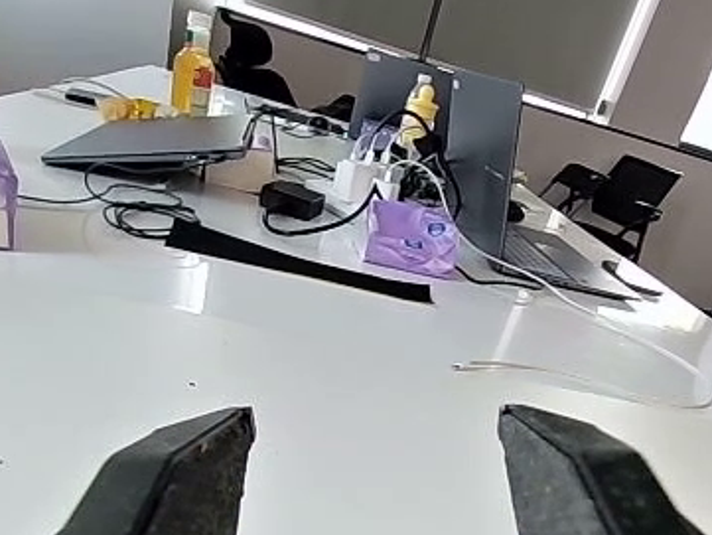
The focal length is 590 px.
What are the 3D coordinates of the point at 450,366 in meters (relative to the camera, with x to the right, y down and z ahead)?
(0.083, 0.086, 0.516)

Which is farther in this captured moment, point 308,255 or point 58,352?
point 308,255

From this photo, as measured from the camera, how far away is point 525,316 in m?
0.71

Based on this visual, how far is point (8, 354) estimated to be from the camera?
0.36m

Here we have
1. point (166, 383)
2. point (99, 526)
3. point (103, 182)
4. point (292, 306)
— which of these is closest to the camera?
point (99, 526)

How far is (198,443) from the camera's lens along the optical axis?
0.254ft

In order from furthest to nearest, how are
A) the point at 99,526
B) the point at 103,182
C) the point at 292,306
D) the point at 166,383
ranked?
the point at 103,182 → the point at 292,306 → the point at 166,383 → the point at 99,526

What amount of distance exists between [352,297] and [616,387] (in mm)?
276

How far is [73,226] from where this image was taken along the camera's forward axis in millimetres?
583

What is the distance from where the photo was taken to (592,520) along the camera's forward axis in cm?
6.2

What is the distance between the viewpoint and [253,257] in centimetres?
62.9

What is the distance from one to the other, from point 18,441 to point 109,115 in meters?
0.83

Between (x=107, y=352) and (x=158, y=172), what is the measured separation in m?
0.47

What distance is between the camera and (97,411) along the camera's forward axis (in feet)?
1.08

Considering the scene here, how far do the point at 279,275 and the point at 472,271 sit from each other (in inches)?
12.45

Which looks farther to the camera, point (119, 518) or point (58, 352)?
point (58, 352)

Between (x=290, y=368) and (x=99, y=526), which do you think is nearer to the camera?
(x=99, y=526)

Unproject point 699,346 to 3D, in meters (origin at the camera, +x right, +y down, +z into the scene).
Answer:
(0.458, 0.106, 0.793)

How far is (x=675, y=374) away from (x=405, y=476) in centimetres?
45.4

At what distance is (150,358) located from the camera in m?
0.40

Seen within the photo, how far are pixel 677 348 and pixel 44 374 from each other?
720 millimetres

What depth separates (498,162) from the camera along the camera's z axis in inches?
33.44

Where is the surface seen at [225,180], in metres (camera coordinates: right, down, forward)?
(-0.177, -0.114, 0.853)
